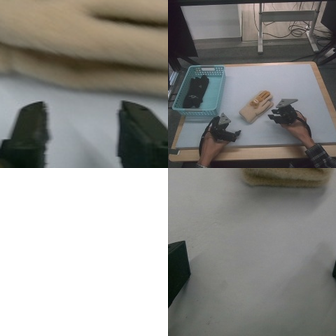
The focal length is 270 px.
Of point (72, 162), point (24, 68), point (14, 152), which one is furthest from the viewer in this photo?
point (24, 68)

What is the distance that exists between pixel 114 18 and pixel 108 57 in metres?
0.023

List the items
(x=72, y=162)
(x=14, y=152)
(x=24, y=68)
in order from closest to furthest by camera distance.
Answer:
(x=14, y=152)
(x=72, y=162)
(x=24, y=68)

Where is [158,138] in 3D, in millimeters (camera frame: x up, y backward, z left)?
(-15, -75, -20)

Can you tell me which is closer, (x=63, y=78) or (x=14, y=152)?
(x=14, y=152)

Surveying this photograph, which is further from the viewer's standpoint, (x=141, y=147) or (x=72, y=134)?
(x=72, y=134)

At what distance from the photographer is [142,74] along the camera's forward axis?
0.471ft

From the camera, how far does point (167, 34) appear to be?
14.6 cm

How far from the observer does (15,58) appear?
0.149m

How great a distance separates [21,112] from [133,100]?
0.075 metres

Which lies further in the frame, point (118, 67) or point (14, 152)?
point (118, 67)

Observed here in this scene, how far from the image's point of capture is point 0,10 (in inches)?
5.38

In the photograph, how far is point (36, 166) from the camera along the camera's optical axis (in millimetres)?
71

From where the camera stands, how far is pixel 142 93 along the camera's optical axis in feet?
0.502

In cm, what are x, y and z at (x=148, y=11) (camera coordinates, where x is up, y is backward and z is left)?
(3.6, -14.4, -3.2)

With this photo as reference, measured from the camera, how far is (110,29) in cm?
13.9

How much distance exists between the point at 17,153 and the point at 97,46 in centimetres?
7.6

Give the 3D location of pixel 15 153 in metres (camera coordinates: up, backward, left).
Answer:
(-0.019, -0.070, 0.018)

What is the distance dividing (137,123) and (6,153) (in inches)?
1.58

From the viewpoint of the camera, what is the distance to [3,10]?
137 millimetres

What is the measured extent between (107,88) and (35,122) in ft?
0.234

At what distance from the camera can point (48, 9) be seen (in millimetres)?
137
